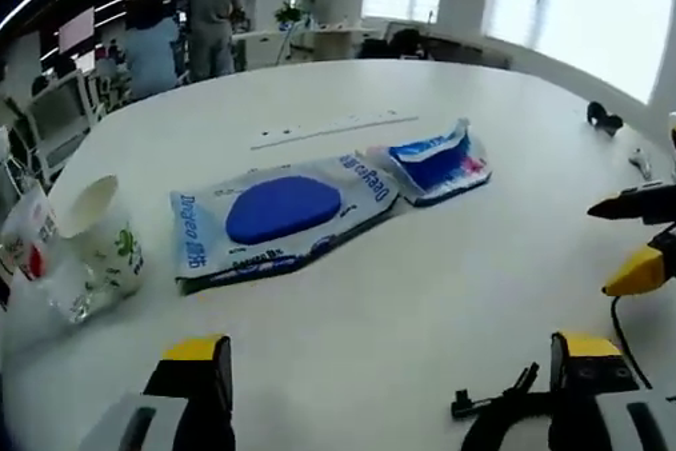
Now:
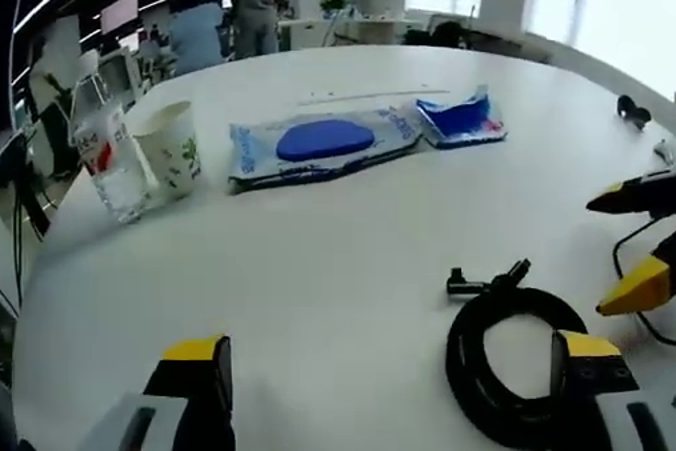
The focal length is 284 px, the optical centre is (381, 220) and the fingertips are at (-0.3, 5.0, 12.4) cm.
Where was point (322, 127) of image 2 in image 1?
[279, 190]
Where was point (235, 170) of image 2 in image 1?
[181, 264]
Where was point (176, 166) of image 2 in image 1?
[114, 265]
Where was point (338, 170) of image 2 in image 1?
[304, 257]
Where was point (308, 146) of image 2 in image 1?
[265, 221]
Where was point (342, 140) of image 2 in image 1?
[304, 210]
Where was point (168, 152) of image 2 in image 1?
[101, 254]
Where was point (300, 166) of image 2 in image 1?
[258, 254]
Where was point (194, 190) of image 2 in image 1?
[140, 286]
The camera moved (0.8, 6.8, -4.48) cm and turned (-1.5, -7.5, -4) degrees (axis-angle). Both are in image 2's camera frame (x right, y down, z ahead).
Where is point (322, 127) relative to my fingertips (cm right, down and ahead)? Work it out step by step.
In image 1: (279, 190)
Lens distortion: too large to triangulate
Estimated depth ≈ 32.0 cm
Right of the camera ≈ -7.1 cm
Down from the camera ≈ -11.1 cm
From the fingertips = (right, down, depth) - fingertips = (-7.1, -11.1, 32.0) - (-0.3, 5.0, 12.4) = (-6.8, -16.1, 19.6) cm
Would the fingertips close on that exact spot? no
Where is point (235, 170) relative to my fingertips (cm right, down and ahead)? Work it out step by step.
In image 1: (181, 264)
Lens distortion: too large to triangulate
Estimated depth ≈ 24.3 cm
Right of the camera ≈ -14.0 cm
Down from the camera ≈ -4.8 cm
From the fingertips = (right, down, depth) - fingertips = (-14.0, -4.8, 24.3) - (-0.3, 5.0, 12.4) = (-13.7, -9.8, 11.9) cm
Would the fingertips close on that exact spot? no
